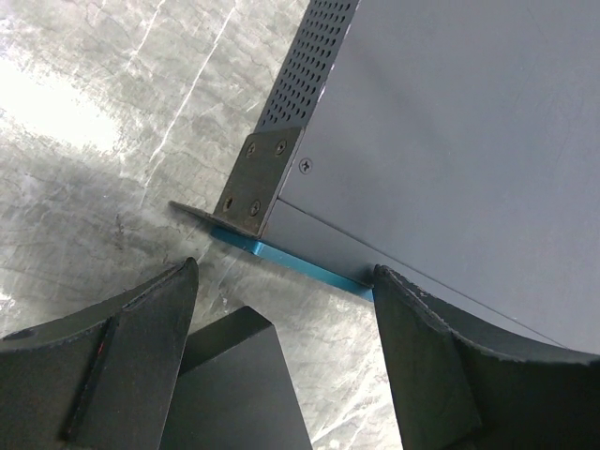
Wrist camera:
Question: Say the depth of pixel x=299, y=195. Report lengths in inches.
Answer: About 5 inches

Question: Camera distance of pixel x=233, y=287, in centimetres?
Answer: About 17 centimetres

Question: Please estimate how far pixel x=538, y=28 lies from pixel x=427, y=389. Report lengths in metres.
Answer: About 0.21 metres

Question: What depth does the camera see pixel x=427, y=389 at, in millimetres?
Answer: About 86 millimetres

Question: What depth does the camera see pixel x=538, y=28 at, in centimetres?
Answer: About 19 centimetres

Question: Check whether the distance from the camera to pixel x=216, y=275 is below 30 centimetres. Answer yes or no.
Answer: Yes

